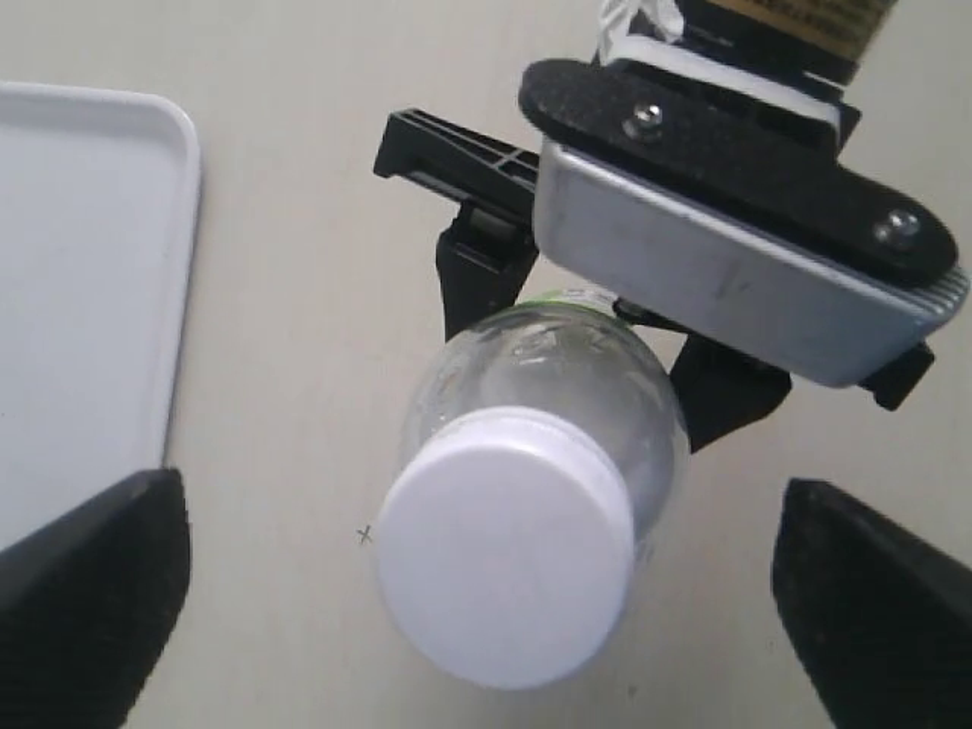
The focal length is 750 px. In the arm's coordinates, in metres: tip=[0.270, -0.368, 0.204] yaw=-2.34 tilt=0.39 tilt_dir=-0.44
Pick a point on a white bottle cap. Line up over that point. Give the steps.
White bottle cap: at (504, 552)
Where the gripper would land: (493, 530)
Error right in the picture: about 0.004 m
Error up in the picture: about 0.001 m
Picture right, in the arm's axes = (cos(yaw), sin(yaw)) = (cos(-2.34), sin(-2.34)) = (-0.696, -0.718)
Picture up, in the arm's axes = (-sin(yaw), cos(yaw)) = (0.718, -0.696)
Move = error right * picture right + error up * picture up = 0.004 * (-0.696, -0.718) + 0.001 * (0.718, -0.696) = (-0.002, -0.004) m
Target = tip + move = (0.270, -0.368) + (-0.002, -0.004) = (0.268, -0.372) m
Length of the move = sqrt((-0.002)^2 + (-0.004)^2) = 0.004 m
Lined up to begin with (within 0.02 m)? 0.004 < 0.02, so yes
